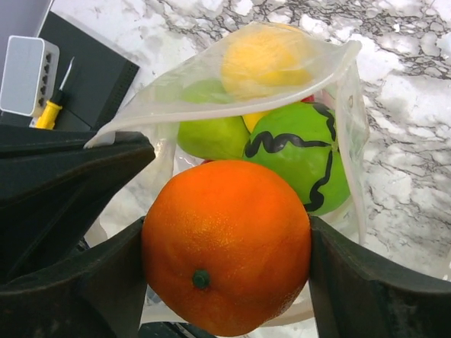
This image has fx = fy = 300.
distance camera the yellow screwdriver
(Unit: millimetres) approximately 395 millimeters
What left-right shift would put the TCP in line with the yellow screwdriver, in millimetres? 260 millimeters left
